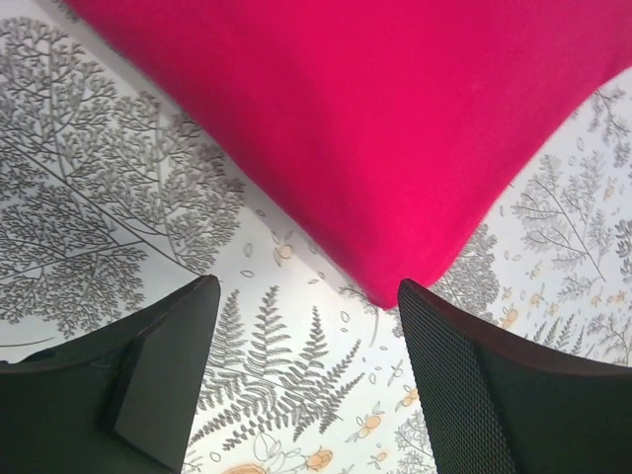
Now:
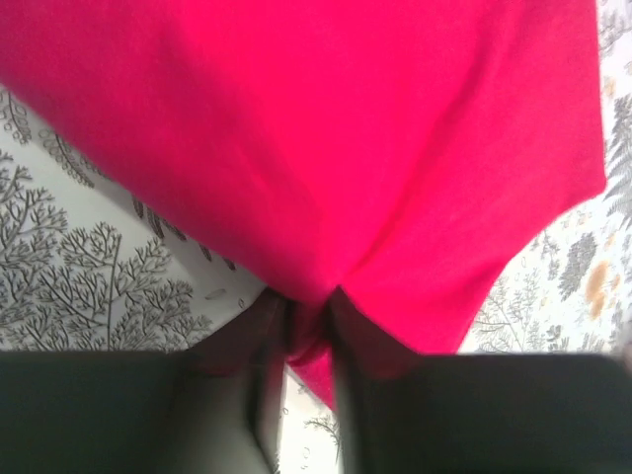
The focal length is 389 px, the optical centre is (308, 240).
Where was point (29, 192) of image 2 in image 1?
[84, 65]
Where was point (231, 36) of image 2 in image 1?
out of view
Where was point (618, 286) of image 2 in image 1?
out of view
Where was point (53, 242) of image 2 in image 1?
[108, 108]
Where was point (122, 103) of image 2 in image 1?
out of view
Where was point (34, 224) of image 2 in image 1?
[91, 93]
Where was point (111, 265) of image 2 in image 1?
[154, 129]
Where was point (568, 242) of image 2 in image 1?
out of view
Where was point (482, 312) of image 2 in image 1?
[528, 197]
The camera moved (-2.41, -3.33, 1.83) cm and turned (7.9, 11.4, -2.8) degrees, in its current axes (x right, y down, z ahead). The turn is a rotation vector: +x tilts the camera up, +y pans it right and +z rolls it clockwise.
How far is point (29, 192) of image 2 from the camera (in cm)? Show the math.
Match in image 1: (84, 65)
Lens distortion: small
Corrected for the turn = (84, 65) rotated by (-7.9, -11.4, 2.8) degrees = (-7, 93)
Parallax in y = 93 − 192 = -99 px
Pixels from centre = 93 − 240 = -147 px
Depth = (focal length × move down − pixels from centre × move ahead) / parallax = (389 × (-3.33) − (-147) × 1.83) / (-99) = (-1295.37 − (-269.01)) / (-99) = -1026.36 / (-99) = 10.4 cm
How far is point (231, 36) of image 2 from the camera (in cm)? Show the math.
Match in image 1: out of view, so can't triangulate
Depth by eye ≈ 11.5 cm
